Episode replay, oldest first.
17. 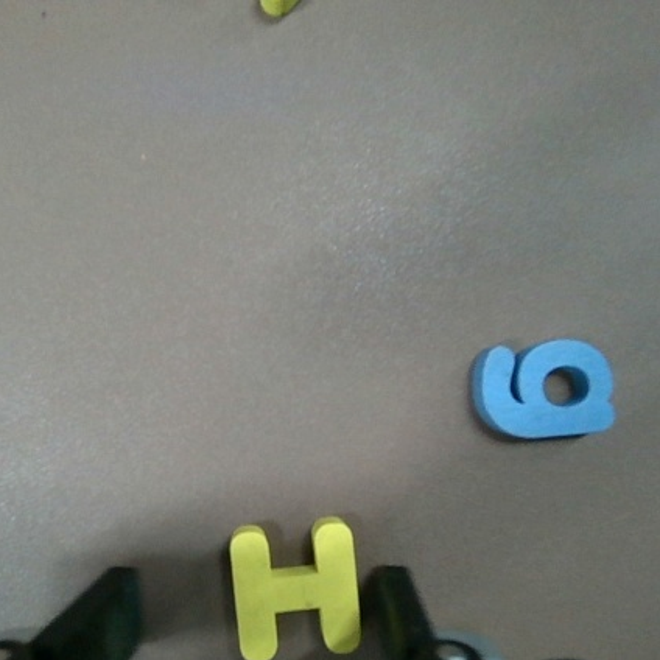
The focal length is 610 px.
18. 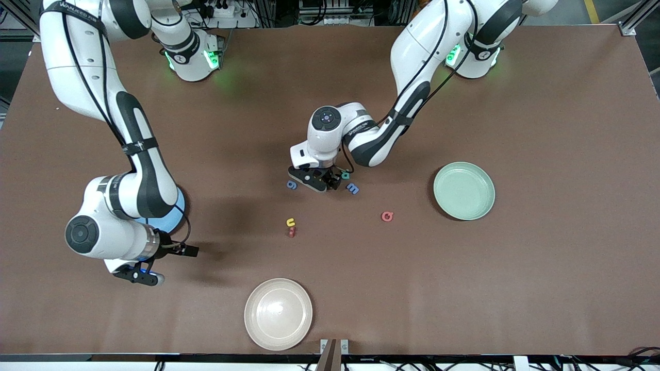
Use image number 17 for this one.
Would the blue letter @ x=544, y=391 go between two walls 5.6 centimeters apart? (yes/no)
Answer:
Yes
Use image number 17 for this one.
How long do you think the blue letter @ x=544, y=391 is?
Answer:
The longest visible dimension of the blue letter @ x=544, y=391 is 3.4 centimeters.
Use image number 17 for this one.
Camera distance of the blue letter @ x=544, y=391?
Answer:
In camera coordinates, the blue letter @ x=544, y=391 has a depth of 15.0 centimeters.
